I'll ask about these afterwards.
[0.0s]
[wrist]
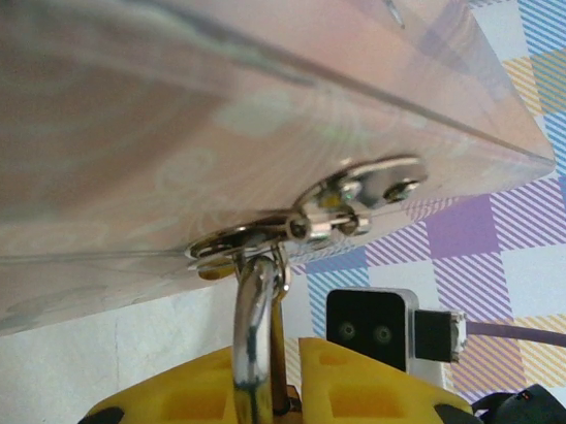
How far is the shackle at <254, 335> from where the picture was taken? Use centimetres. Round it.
Roughly 6 centimetres
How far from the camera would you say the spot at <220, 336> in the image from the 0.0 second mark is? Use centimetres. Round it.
Roughly 43 centimetres
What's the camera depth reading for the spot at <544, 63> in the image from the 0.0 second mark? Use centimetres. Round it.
Roughly 57 centimetres
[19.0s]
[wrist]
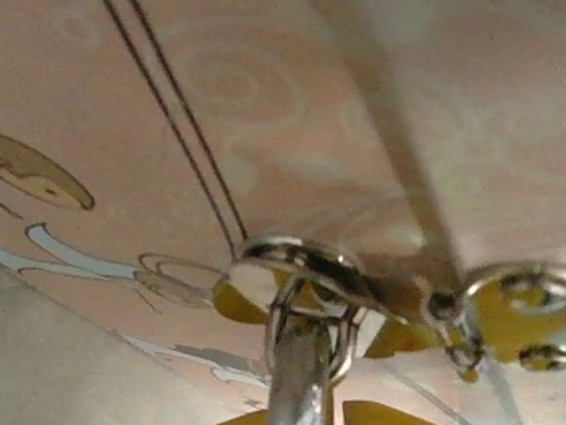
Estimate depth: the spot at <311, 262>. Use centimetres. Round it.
Roughly 6 centimetres
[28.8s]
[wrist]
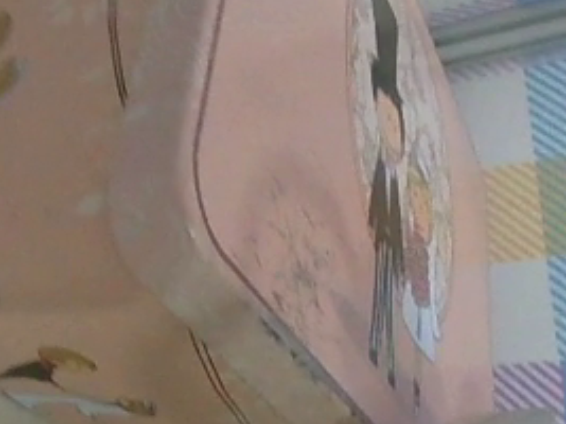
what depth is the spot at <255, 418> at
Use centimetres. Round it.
Roughly 19 centimetres
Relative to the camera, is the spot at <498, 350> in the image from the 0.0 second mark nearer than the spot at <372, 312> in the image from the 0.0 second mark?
No
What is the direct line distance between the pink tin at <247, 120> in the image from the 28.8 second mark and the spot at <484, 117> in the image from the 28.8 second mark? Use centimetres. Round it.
Roughly 66 centimetres
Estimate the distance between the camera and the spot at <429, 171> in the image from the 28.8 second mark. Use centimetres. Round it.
Roughly 29 centimetres
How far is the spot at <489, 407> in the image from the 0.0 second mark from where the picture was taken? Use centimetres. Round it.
Roughly 24 centimetres
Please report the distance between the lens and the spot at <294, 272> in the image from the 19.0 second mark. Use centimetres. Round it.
Roughly 6 centimetres
